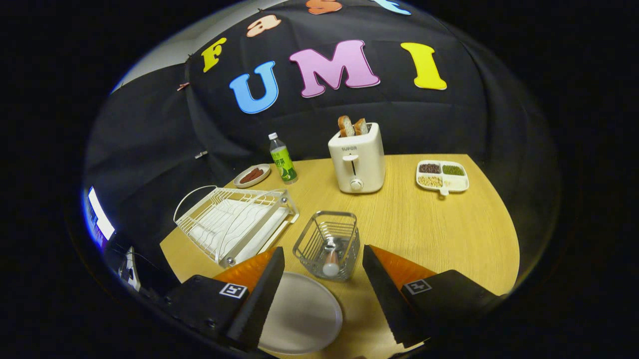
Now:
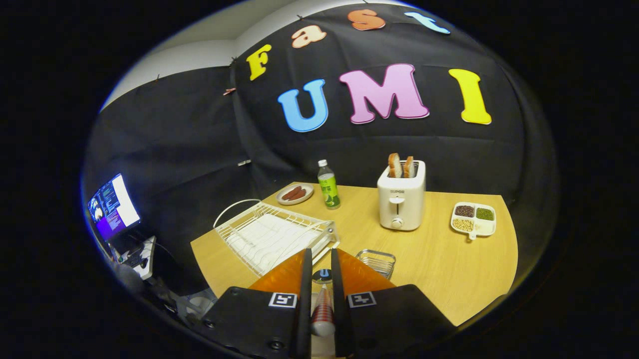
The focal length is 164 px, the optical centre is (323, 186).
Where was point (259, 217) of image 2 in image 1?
[217, 204]
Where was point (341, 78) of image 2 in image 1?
[291, 57]
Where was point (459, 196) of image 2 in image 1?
[421, 156]
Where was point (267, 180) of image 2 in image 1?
[226, 169]
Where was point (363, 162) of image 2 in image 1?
[316, 134]
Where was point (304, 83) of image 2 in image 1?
[255, 66]
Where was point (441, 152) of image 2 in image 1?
[396, 117]
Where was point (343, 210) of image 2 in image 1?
[301, 183]
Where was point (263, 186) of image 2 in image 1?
[223, 176]
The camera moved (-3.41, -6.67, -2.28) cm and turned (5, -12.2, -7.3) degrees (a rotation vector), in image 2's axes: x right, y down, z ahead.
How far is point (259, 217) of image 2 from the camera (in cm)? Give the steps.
In image 1: (217, 204)
Lens distortion: too large to triangulate
Estimated depth ≈ 66.1 cm
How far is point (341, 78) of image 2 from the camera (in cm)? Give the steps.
In image 1: (291, 57)
Lens distortion: too large to triangulate
Estimated depth ≈ 58.7 cm
